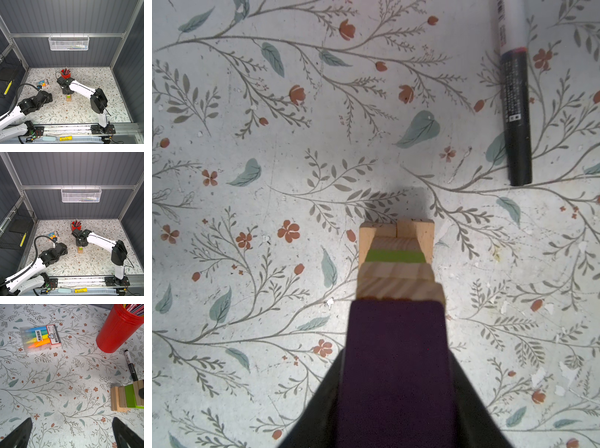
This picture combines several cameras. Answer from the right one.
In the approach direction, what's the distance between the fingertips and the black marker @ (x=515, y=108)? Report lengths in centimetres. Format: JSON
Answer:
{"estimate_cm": 11.6}
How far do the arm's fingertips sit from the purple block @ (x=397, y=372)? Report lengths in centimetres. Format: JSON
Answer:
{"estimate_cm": 3.3}
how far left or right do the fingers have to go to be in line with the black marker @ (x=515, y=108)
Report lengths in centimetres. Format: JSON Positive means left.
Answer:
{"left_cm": -8.0}
